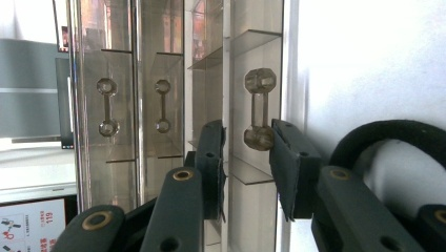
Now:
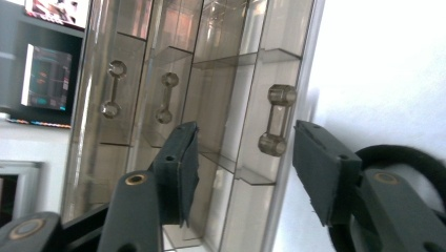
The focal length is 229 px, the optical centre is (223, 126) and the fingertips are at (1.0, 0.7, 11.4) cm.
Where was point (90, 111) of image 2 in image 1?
[89, 133]
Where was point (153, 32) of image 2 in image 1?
[136, 41]
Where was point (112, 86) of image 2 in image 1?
[103, 105]
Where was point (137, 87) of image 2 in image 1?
[131, 101]
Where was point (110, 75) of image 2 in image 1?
[100, 93]
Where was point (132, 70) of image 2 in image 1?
[123, 85]
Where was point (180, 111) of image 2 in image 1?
[181, 117]
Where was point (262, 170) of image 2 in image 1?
[256, 167]
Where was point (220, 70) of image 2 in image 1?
[214, 67]
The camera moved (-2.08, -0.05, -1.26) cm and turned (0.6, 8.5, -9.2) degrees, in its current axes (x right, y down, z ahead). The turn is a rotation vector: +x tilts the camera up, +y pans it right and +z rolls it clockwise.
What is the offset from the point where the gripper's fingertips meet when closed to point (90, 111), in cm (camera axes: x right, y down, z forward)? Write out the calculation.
Match in image 1: (89, 133)
Lens distortion: small
Without the rotation = (89, 133) rotated by (-0.6, -8.5, 9.2) degrees = (39, 110)
Disparity in x = 39 − 90 = -51 px
Pixels from centre = 39 − 223 = -184 px
Depth = (focal length × move right − pixels from centre × move ahead) ÷ disparity = (229 × (-2.08) − (-184) × (-1.26)) ÷ (-51) = (-476.32 − 231.84) ÷ (-51) = -708.16 ÷ (-51) = 13.9 cm
Right of the camera = (x − centre x) × depth ÷ focal length = (90 − 223) × 13.9 ÷ 229 = -8.1 cm
Down from the camera = (y − centre y) × depth ÷ focal length = (111 − 126) × 13.9 ÷ 229 = -0.9 cm
From the fingertips = (right, down, depth) − fingertips = (-8.1, -0.9, 13.9) − (1.0, 0.7, 11.4) = (-9.1, -1.6, 2.5) cm
Between the fingers? no
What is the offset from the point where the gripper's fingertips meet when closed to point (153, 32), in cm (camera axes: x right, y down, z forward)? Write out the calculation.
Match in image 1: (136, 41)
Lens distortion: small
Without the rotation = (136, 41) rotated by (-0.6, -8.5, 9.2) degrees = (111, 22)
Disparity in x = 111 − 153 = -42 px
Pixels from centre = 111 − 223 = -112 px
Depth = (focal length × move right − pixels from centre × move ahead) ÷ disparity = (229 × (-2.08) − (-112) × (-1.26)) ÷ (-42) = (-476.32 − 141.12) ÷ (-42) = -617.44 ÷ (-42) = 14.7 cm
Right of the camera = (x − centre x) × depth ÷ focal length = (153 − 223) × 14.7 ÷ 229 = -4.5 cm
Down from the camera = (y − centre y) × depth ÷ focal length = (32 − 126) × 14.7 ÷ 229 = -6.0 cm
From the fingertips = (right, down, depth) − fingertips = (-4.5, -6.0, 14.7) − (1.0, 0.7, 11.4) = (-5.5, -6.7, 3.3) cm
Between the fingers? no
